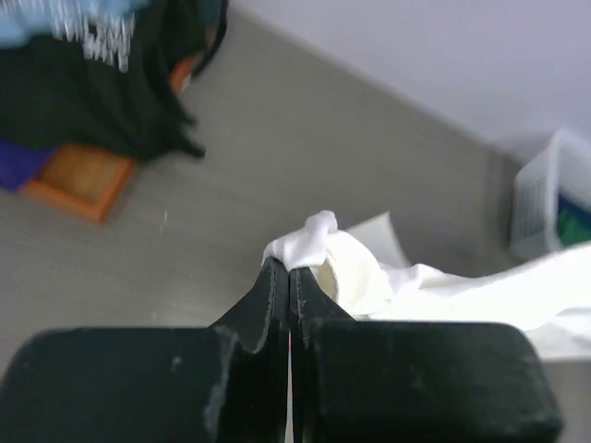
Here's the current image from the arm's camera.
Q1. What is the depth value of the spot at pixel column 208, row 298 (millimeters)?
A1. 436 mm

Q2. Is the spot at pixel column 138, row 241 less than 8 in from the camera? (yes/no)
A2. no

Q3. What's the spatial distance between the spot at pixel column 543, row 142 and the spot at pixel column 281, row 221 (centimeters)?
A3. 56.4 cm

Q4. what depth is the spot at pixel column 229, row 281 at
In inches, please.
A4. 17.8 in

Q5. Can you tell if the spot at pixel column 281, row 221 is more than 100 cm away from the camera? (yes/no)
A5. no

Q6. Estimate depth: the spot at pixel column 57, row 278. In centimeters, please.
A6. 38.1 cm

